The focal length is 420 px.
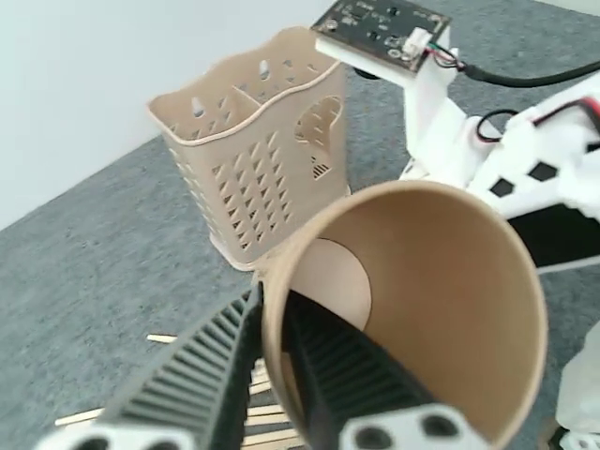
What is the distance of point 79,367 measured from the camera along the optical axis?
1.189 ft

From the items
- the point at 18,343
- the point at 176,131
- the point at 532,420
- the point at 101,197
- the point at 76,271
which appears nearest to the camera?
the point at 532,420

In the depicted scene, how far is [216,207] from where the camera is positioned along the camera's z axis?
0.332 metres

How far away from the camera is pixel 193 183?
0.333 metres

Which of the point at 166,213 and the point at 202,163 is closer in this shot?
the point at 202,163

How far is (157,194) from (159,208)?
0.079 feet

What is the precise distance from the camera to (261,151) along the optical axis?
316 millimetres

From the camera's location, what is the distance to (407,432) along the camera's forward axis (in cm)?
7.3

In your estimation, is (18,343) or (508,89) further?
(508,89)

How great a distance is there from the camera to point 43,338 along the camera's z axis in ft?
1.262

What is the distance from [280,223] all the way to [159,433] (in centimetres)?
31.7

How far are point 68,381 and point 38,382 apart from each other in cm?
2.8

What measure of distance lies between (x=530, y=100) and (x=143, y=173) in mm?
460

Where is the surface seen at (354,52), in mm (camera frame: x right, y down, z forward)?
(19, -59, 145)

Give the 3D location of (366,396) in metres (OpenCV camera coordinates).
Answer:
(0.014, 0.034, 0.085)

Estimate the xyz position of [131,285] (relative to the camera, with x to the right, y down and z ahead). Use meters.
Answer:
(-0.160, 0.058, 0.408)

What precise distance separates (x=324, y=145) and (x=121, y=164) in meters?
0.290

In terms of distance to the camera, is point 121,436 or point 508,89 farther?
point 508,89

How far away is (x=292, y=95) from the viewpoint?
0.987 ft

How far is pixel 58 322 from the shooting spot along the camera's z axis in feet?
1.293

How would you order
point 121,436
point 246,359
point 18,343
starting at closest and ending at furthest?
1. point 121,436
2. point 246,359
3. point 18,343

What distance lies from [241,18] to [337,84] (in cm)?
29.5

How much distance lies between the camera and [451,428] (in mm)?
74
